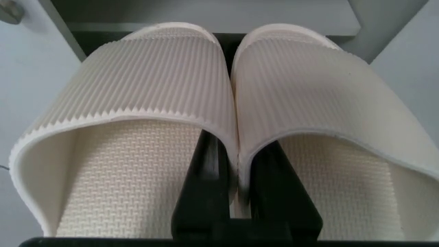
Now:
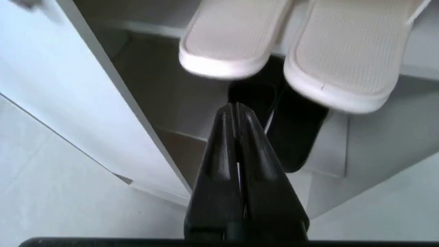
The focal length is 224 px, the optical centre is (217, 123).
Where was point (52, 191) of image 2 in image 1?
out of view
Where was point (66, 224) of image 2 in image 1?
out of view
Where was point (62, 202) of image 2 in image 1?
out of view
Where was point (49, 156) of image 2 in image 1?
out of view
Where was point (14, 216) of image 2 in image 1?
out of view
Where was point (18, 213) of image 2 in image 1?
out of view
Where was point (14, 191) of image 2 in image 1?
out of view
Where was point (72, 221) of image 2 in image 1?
out of view
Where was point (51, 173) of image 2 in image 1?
out of view
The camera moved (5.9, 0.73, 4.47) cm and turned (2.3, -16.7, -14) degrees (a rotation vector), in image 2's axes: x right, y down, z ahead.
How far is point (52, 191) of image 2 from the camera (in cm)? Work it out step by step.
In image 1: out of view, so can't triangulate
Depth ≈ 78.5 cm
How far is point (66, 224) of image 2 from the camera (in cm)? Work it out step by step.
In image 1: out of view, so can't triangulate
Depth ≈ 70.9 cm
